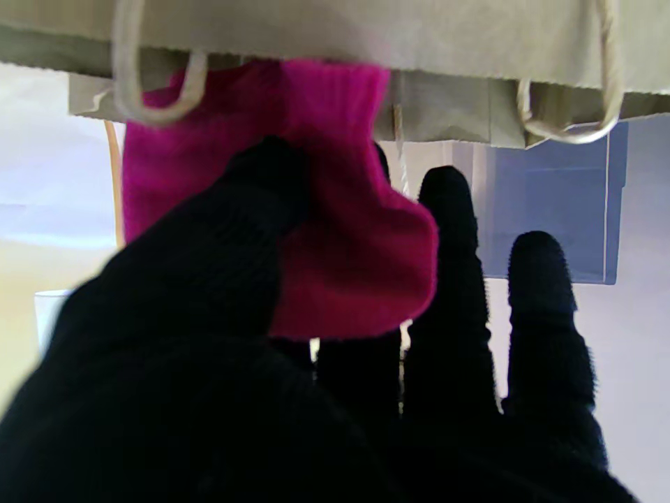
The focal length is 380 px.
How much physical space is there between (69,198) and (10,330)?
0.20 m

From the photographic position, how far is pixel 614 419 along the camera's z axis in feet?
1.71

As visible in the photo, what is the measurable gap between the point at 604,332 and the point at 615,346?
25 millimetres

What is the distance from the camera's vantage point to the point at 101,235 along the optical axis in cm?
56.1

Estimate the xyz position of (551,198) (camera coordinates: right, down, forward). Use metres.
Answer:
(0.290, -0.071, 0.497)

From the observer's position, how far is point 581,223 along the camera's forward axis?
497mm

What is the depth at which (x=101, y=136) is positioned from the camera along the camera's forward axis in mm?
563

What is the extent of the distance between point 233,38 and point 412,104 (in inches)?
5.38

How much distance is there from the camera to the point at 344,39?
3.39 inches

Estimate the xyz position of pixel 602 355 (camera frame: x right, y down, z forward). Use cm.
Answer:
(37.3, 14.5, 51.5)

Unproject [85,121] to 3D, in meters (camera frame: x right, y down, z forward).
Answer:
(-0.362, -0.188, 0.563)

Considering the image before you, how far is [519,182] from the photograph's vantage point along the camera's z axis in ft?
1.64

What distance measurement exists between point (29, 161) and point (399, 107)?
59.6cm

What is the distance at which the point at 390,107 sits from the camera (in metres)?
0.20

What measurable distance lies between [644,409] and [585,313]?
6.34 inches

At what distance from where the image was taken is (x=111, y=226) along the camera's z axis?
0.57m

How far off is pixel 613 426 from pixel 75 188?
0.84 m

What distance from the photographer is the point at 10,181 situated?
1.813 ft
